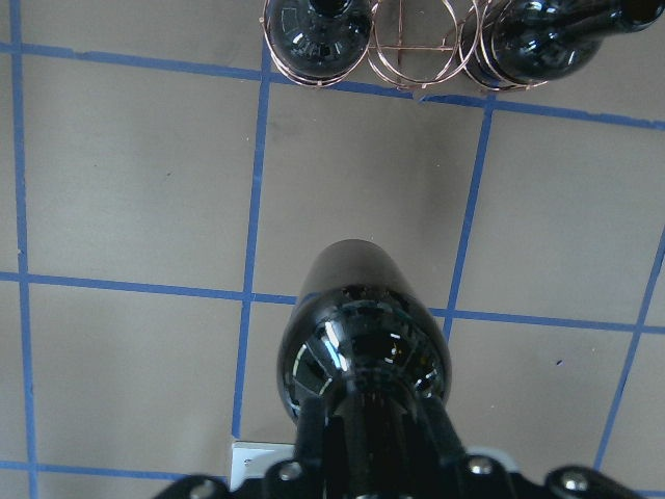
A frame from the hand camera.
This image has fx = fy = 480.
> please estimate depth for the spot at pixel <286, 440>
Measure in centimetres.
60.1 centimetres.
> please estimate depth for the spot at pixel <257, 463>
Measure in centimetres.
56.9 centimetres.
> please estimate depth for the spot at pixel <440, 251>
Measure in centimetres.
54.8 centimetres.
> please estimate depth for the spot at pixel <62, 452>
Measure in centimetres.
58.6 centimetres.
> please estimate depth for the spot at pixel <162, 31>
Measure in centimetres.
47.2 centimetres.
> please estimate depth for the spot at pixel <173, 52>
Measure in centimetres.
47.8 centimetres.
